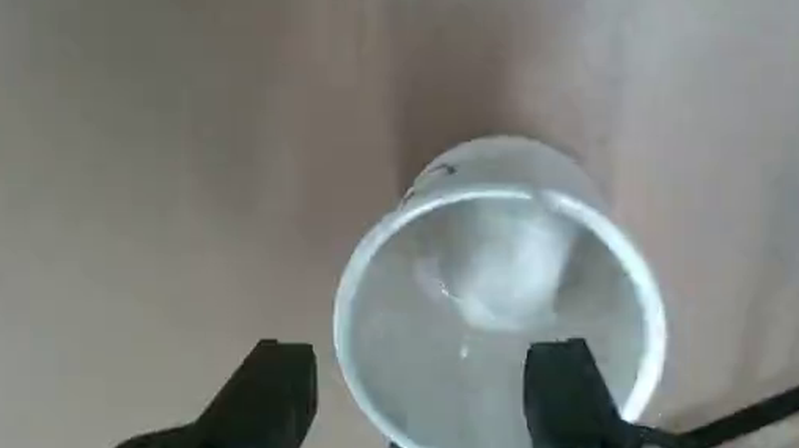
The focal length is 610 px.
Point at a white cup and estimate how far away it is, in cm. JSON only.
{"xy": [431, 335], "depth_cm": 23.7}
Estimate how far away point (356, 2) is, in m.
0.24
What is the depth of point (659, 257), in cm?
25.3
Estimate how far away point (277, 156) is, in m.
0.26
